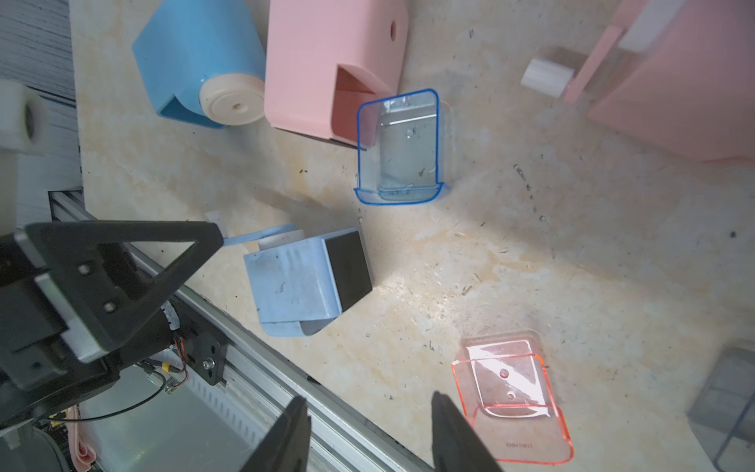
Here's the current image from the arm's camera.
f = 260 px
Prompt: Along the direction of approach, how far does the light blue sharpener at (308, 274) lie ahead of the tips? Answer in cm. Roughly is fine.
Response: Approx. 8 cm.

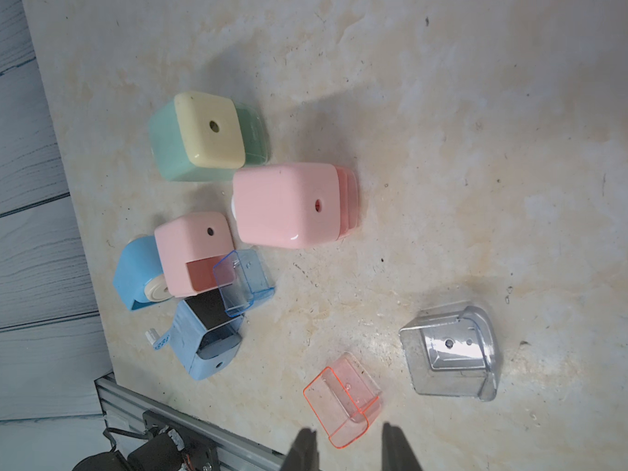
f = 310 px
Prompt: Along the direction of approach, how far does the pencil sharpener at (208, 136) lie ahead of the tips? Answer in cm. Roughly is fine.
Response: Approx. 19 cm.

